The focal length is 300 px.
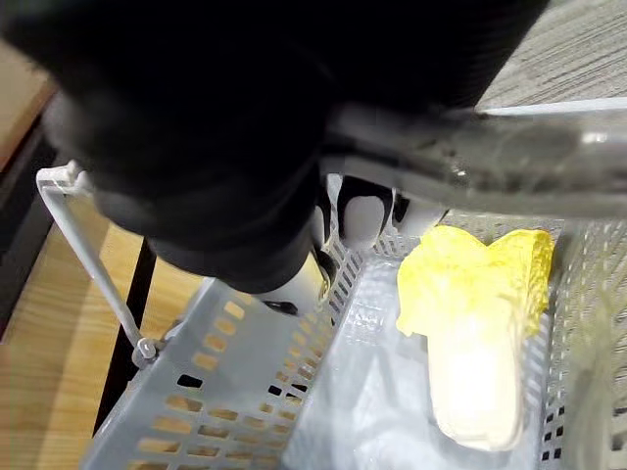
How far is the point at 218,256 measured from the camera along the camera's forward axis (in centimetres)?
7.4

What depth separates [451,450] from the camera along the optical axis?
0.23 m

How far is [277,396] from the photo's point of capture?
11.73 inches

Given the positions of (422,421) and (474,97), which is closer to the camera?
(474,97)

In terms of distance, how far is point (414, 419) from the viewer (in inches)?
10.13

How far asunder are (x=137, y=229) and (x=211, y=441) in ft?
0.76

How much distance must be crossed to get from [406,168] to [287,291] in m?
0.05

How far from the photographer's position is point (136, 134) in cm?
4.4

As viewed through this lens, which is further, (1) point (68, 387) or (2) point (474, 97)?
(1) point (68, 387)

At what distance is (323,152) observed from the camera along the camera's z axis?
0.229 ft

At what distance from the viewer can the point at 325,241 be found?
9.7 cm

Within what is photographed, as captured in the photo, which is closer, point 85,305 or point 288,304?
point 288,304

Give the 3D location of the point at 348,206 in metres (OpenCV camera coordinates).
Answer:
(0.013, -0.013, 0.090)

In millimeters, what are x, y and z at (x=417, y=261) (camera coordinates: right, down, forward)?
(109, 14, 289)

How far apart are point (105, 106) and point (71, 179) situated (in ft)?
0.39

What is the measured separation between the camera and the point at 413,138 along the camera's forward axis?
6.5cm

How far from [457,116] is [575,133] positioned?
0.02 metres
